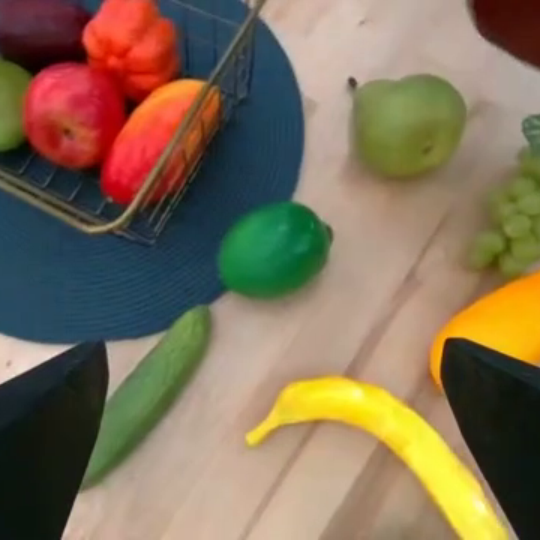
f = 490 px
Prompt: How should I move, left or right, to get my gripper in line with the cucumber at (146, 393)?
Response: Left.

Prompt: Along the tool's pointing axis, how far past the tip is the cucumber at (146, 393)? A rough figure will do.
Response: 0.20 m.

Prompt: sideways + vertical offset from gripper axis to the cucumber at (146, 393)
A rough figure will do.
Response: Left: 0.08 m; down: 0.14 m.

